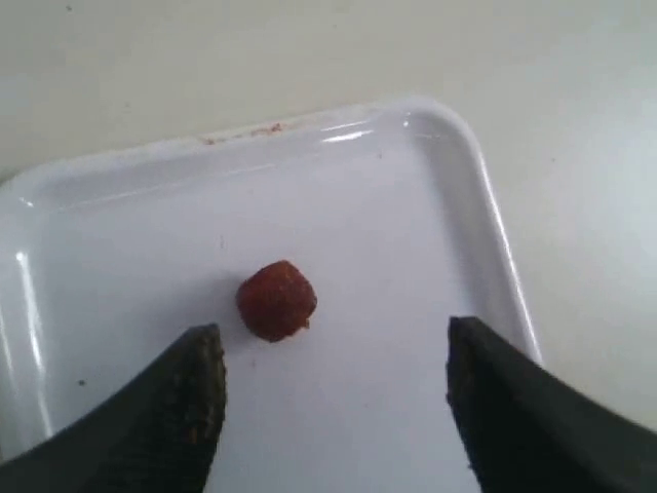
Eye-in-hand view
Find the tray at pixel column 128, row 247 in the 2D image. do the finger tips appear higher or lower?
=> lower
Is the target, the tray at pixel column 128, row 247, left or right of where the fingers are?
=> left
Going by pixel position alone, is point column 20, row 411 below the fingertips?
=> yes
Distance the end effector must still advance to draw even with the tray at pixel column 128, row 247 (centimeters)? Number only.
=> 6.7
